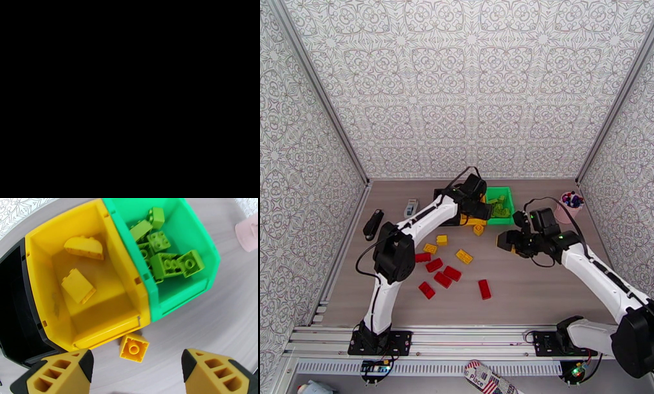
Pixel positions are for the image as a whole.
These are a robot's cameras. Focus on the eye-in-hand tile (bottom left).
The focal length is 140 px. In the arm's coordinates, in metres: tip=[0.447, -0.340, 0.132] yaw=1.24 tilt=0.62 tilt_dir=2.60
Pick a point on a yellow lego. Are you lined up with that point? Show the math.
Yellow lego: at (134, 347)
Spot straight below the gripper: (125, 339)
Error right in the picture: about 0.012 m
Error up in the picture: about -0.013 m
Picture right, in the arm's axes = (cos(yaw), sin(yaw)) = (cos(1.24), sin(1.24)) = (0.325, 0.946)
Picture up, in the arm's axes = (-sin(yaw), cos(yaw)) = (-0.946, 0.325)
Move = error right * picture right + error up * picture up = 0.012 * (0.325, 0.946) + (-0.013) * (-0.946, 0.325) = (0.016, 0.007) m
Target = tip + move = (0.447, -0.340) + (0.016, 0.007) = (0.463, -0.333) m
Distance to move = sqrt(0.016^2 + 0.007^2) = 0.017 m
Lined up (within 0.02 m)? 0.017 < 0.02, so yes
